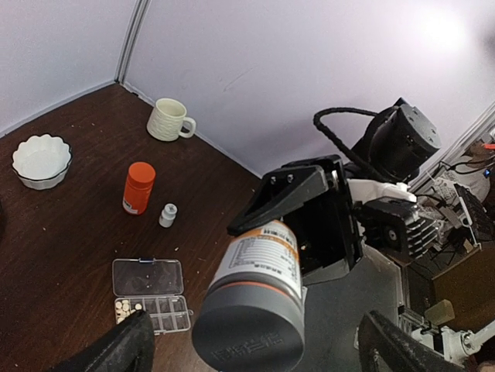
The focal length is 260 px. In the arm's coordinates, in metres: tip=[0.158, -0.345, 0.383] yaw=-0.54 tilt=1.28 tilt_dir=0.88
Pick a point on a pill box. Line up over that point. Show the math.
Pill box: at (150, 283)
Spot straight below the gripper: (249, 332)
Gap right in the image ≈ -0.027 m
Gap up in the image ≈ 0.170 m
Image right, in the arm's axes = (cos(yaw), sin(yaw)) = (cos(-0.54), sin(-0.54)) = (0.858, -0.514)
Image up, in the arm's axes = (-sin(yaw), cos(yaw)) = (0.514, 0.858)
Move = gap right · image right + gap up · image up = -0.027 · (0.858, -0.514) + 0.170 · (0.514, 0.858) = (0.064, 0.160) m
Goal = tip + move = (0.158, -0.345) + (0.064, 0.160) = (0.222, -0.185) m
Distance to move = √(0.064² + 0.160²) = 0.172 m
Lined up already (within 0.02 m)? 0.172 ≥ 0.02, so no
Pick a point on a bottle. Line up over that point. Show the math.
Bottle: at (141, 174)
Spot straight below the gripper: (249, 332)
Gap right in the image ≈ -0.105 m
Gap up in the image ≈ 0.316 m
Image right, in the arm's axes = (cos(yaw), sin(yaw)) = (cos(-0.54), sin(-0.54)) = (0.858, -0.514)
Image up, in the arm's axes = (-sin(yaw), cos(yaw)) = (0.514, 0.858)
Move = gap right · image right + gap up · image up = -0.105 · (0.858, -0.514) + 0.316 · (0.514, 0.858) = (0.072, 0.325) m
Goal = tip + move = (0.158, -0.345) + (0.072, 0.325) = (0.230, -0.020) m
Distance to move = √(0.072² + 0.325²) = 0.333 m
Lined up already (within 0.02 m)? 0.333 ≥ 0.02, so no
